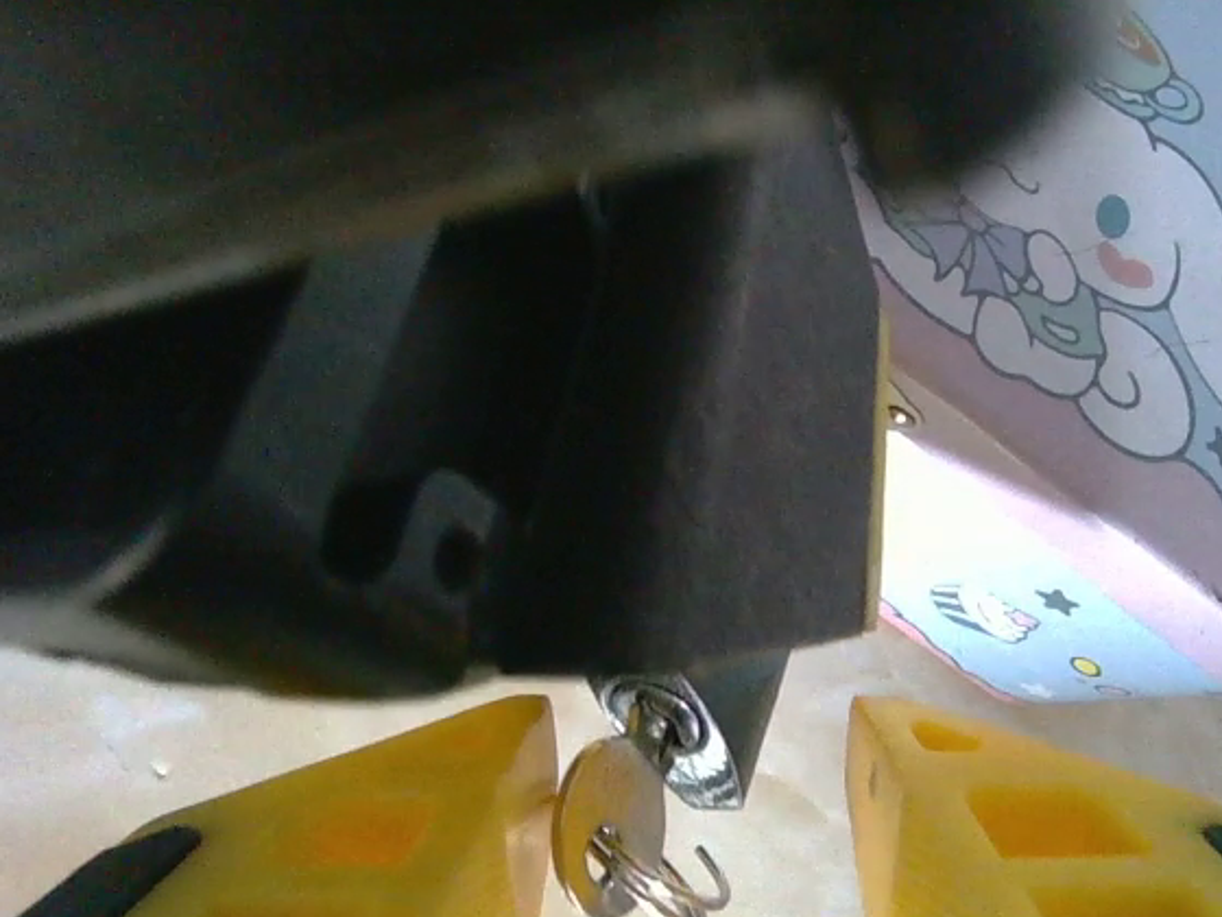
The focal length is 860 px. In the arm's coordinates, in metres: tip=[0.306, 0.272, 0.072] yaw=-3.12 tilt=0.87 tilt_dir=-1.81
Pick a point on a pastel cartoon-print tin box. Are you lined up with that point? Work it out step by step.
Pastel cartoon-print tin box: at (1146, 300)
Spot straight below the gripper: (701, 737)
Offset right in the picture ~ 0.063 m
Offset up in the picture ~ 0.058 m
Picture right, in the arm's axes = (cos(yaw), sin(yaw)) = (cos(-3.12), sin(-3.12)) = (-1.000, -0.022)
Picture up, in the arm's axes = (-sin(yaw), cos(yaw)) = (0.022, -1.000)
Move = offset right * picture right + offset up * picture up = 0.063 * (-1.000, -0.022) + 0.058 * (0.022, -1.000) = (-0.062, -0.059) m
Goal = tip + move = (0.306, 0.272) + (-0.062, -0.059) = (0.244, 0.213) m
Distance to move = sqrt((-0.062)**2 + (-0.059)**2) = 0.086 m
Lined up (within 0.02 m)? 0.086 >= 0.02, so no
